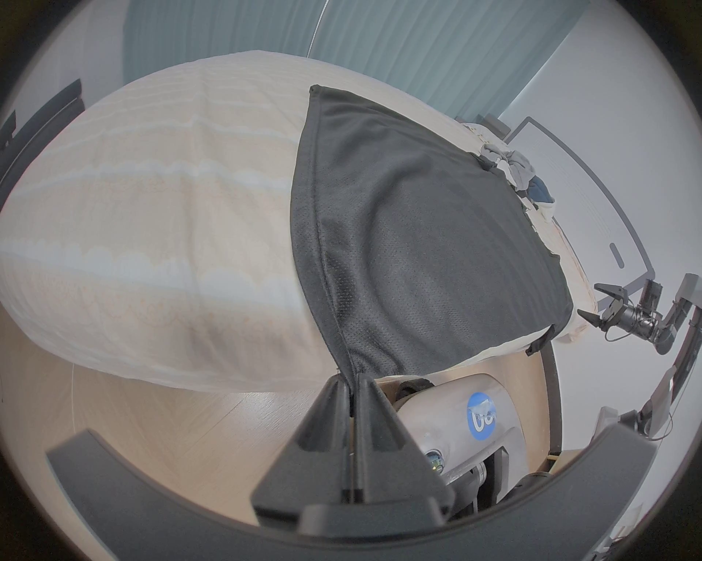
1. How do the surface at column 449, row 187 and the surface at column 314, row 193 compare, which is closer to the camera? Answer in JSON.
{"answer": "surface at column 314, row 193"}
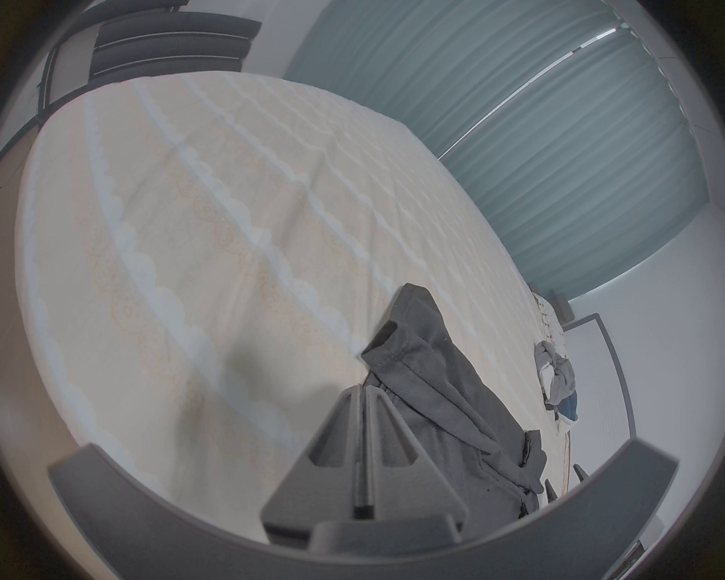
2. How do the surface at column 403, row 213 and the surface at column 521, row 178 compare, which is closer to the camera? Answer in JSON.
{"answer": "surface at column 403, row 213"}
